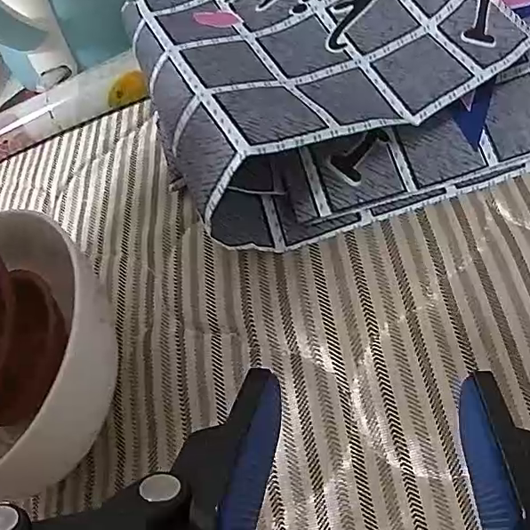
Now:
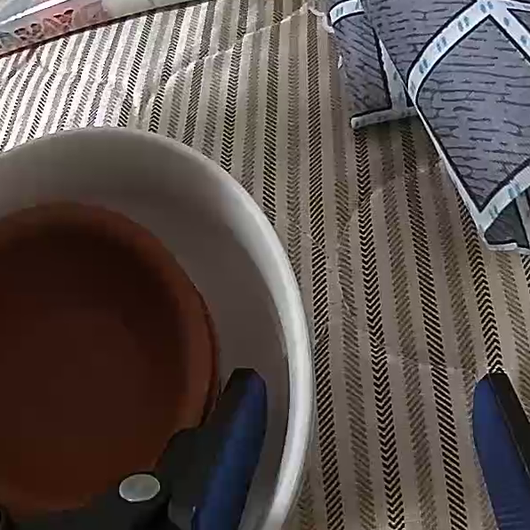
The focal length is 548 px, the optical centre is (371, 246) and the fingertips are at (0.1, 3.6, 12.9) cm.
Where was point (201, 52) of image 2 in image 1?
[91, 158]
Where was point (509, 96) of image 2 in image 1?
[207, 149]
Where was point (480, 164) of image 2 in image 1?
[198, 195]
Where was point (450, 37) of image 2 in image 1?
[183, 121]
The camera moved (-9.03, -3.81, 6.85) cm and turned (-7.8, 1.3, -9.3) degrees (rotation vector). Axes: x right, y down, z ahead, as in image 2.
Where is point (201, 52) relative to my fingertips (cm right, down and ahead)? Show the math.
In image 1: (91, 158)
Lens distortion: too large to triangulate
Depth ~ 21.6 cm
Right of the camera ~ -7.3 cm
Down from the camera ~ -8.3 cm
Offset = (right, down, depth) - fingertips = (-7.3, -8.3, 21.6) - (0.1, 3.6, 12.9) = (-7.4, -11.9, 8.7) cm
Between the fingers? no
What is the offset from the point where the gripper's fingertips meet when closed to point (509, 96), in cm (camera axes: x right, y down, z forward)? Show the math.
In image 1: (207, 149)
Lens distortion: small
With the camera's turn undone = (207, 149) rotated by (7.8, -1.3, 9.3) degrees = (212, 41)
Disparity in x = 212 - 509 = -297 px
Pixels from centre = 212 - 371 = -159 px
Depth = (focal length * move right - pixels from centre * move ahead) / disparity = (548 * (-9.03) - (-159) * 6.85) / (-297) = (-4948.44 - (-1089.15)) / (-297) = -3859.29 / (-297) = 13.0 cm
Right of the camera ~ 3.4 cm
Down from the camera ~ -3.7 cm
Offset = (right, down, depth) - fingertips = (3.4, -3.7, 13.0) - (0.1, 3.6, 12.9) = (3.3, -7.3, 0.1) cm
Between the fingers? no
